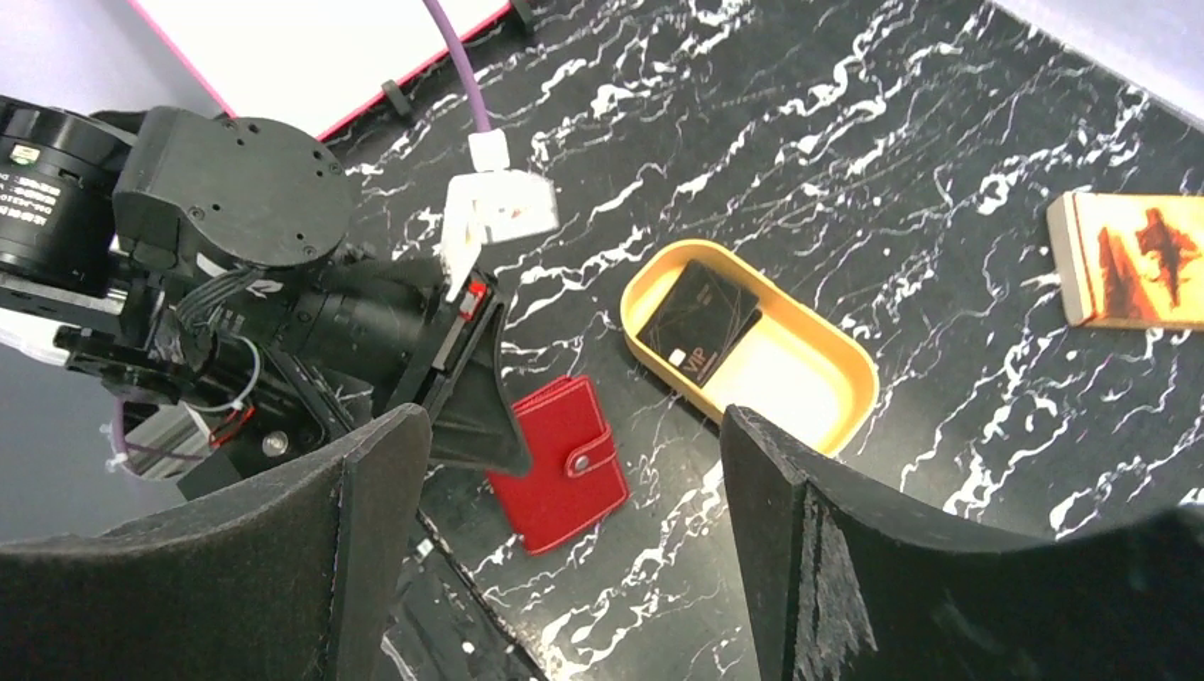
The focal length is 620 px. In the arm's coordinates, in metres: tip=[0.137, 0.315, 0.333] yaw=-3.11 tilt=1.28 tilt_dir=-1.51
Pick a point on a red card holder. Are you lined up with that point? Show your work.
Red card holder: pixel (570, 490)
Spot straight below the gripper: (629, 544)
Gap right in the picture ≈ -0.034 m
Gap up in the picture ≈ 0.028 m
Picture right, in the arm's axes = (cos(yaw), sin(yaw)) = (cos(-3.11), sin(-3.11)) = (-1.000, -0.032)
Picture up, in the arm's axes = (-sin(yaw), cos(yaw)) = (0.032, -1.000)
Move = gap right × picture right + gap up × picture up = -0.034 × (-1.000, -0.032) + 0.028 × (0.032, -1.000) = (0.035, -0.027) m
New position = tip + move = (0.137, 0.315) + (0.035, -0.027) = (0.172, 0.288) m
Length of the move = √(0.035² + (-0.027)²) = 0.044 m
Lined up (within 0.02 m)? 0.044 ≥ 0.02, so no
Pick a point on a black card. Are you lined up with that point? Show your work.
Black card: pixel (704, 318)
Spot straight below the gripper: (629, 544)
Gap right in the picture ≈ 0.063 m
Gap up in the picture ≈ 0.158 m
Picture right, in the arm's axes = (cos(yaw), sin(yaw)) = (cos(-3.11), sin(-3.11)) = (-1.000, -0.032)
Picture up, in the arm's axes = (-sin(yaw), cos(yaw)) = (0.032, -1.000)
Move = gap right × picture right + gap up × picture up = 0.063 × (-1.000, -0.032) + 0.158 × (0.032, -1.000) = (-0.058, -0.160) m
New position = tip + move = (0.137, 0.315) + (-0.058, -0.160) = (0.079, 0.155) m
Length of the move = √((-0.058)² + (-0.160)²) = 0.170 m
Lined up (within 0.02 m)? 0.170 ≥ 0.02, so no
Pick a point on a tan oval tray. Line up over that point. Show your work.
Tan oval tray: pixel (795, 372)
Spot straight below the gripper: (629, 544)
Gap right in the picture ≈ 0.131 m
Gap up in the picture ≈ 0.121 m
Picture right, in the arm's axes = (cos(yaw), sin(yaw)) = (cos(-3.11), sin(-3.11)) = (-1.000, -0.032)
Picture up, in the arm's axes = (-sin(yaw), cos(yaw)) = (0.032, -1.000)
Move = gap right × picture right + gap up × picture up = 0.131 × (-1.000, -0.032) + 0.121 × (0.032, -1.000) = (-0.127, -0.125) m
New position = tip + move = (0.137, 0.315) + (-0.127, -0.125) = (0.010, 0.190) m
Length of the move = √((-0.127)² + (-0.125)²) = 0.178 m
Lined up already (within 0.02 m)? 0.178 ≥ 0.02, so no
